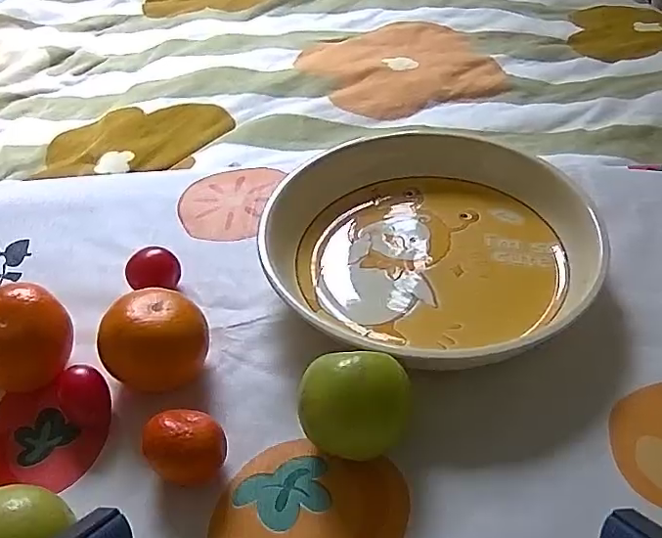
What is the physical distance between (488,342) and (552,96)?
65.5 centimetres

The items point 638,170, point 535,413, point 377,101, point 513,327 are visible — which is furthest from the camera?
point 377,101

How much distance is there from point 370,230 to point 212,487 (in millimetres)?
195

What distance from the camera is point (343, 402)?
1.063 feet

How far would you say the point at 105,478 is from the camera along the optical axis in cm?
34.2

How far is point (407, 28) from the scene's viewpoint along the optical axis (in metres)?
1.096

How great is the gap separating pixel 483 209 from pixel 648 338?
0.453 feet

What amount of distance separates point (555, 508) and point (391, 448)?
8.5cm

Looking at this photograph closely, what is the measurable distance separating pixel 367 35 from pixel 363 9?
0.318ft

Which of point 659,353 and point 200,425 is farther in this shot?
point 659,353

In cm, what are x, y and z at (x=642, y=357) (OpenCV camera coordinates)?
(17.4, 4.7, 38.0)

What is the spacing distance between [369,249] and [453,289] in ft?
0.196

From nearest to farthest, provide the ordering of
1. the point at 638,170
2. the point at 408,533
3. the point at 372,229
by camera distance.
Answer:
the point at 408,533
the point at 372,229
the point at 638,170

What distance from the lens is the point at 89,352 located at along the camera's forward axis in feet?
1.331

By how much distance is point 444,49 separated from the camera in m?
1.043

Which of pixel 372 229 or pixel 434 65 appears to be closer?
pixel 372 229

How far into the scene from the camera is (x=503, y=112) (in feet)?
2.998

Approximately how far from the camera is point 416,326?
39.8 centimetres

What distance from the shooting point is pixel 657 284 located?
0.421 meters

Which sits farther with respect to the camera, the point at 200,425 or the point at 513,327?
the point at 513,327

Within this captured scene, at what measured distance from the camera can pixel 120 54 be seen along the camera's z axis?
1128mm

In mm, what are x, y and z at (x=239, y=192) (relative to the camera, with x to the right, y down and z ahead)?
(-64, -54, 508)

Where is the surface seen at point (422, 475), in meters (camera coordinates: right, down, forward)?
(0.044, 0.098, 0.335)
